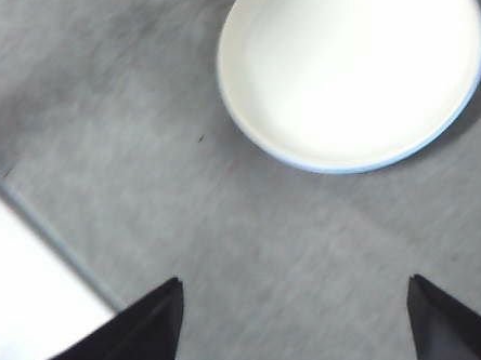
what sideways move puts the gripper in line with the white plate at pixel (353, 44)?

49 millimeters right.

The white plate at pixel (353, 44) — how far ahead of the fingertips along the approach axis?

About 310 millimeters.

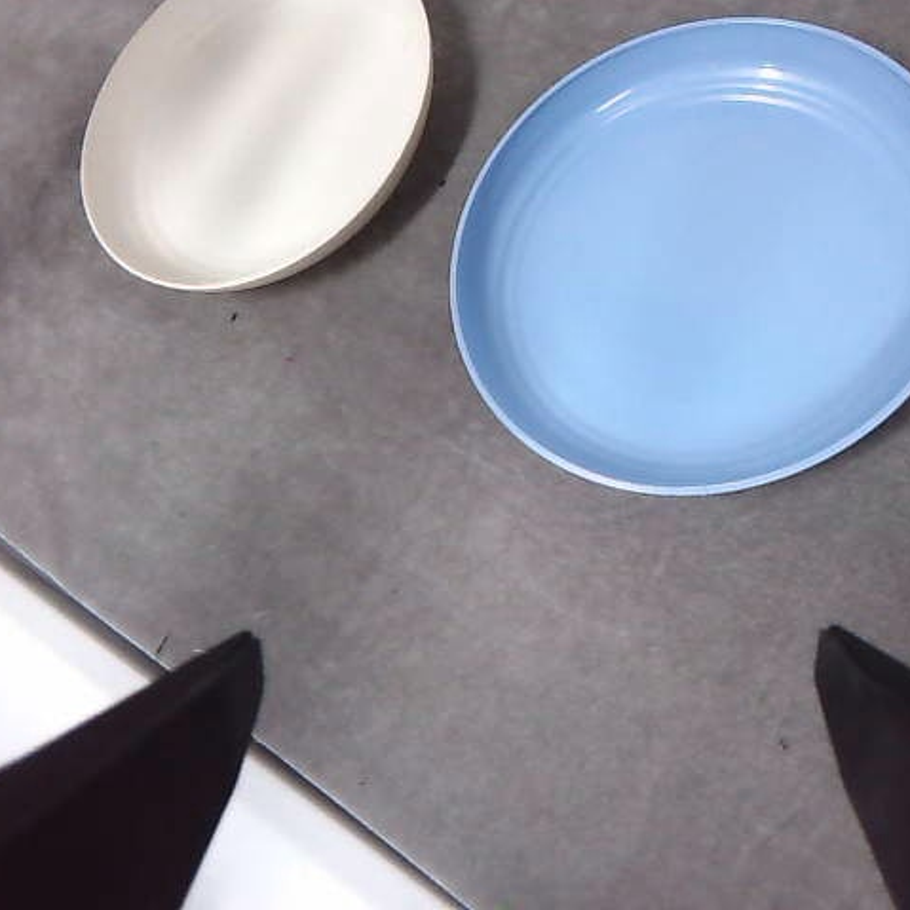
what sideways move puts the gripper in line with the white plate at pixel (255, 122)?

147 millimeters left.

The blue plate at pixel (717, 253) — how far ahead of the fingertips along the approach axis?

About 248 millimeters.

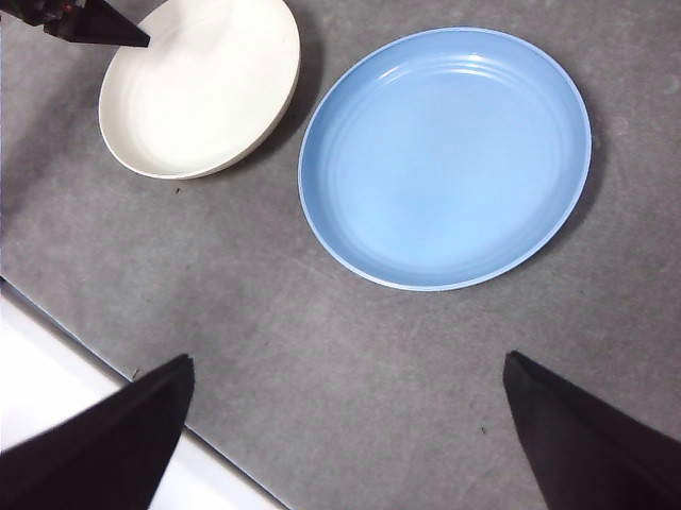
what sideways move puts the gripper in line with the blue plate at pixel (445, 153)?

70 millimeters right.

The blue plate at pixel (445, 153) — how far ahead of the fingertips along the approach axis?

About 250 millimeters.

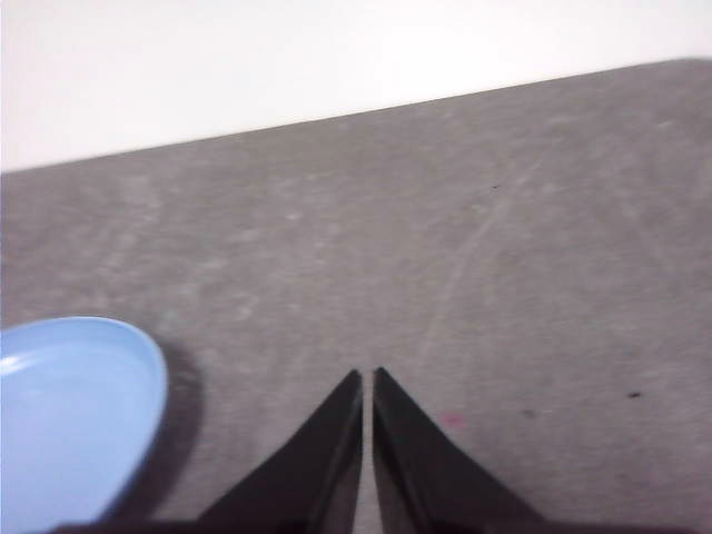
what sideways move puts the gripper in line with the blue plate at pixel (82, 377)?

176 millimeters left.

The blue plate at pixel (82, 377) — how far ahead of the fingertips along the approach axis?

About 164 millimeters.

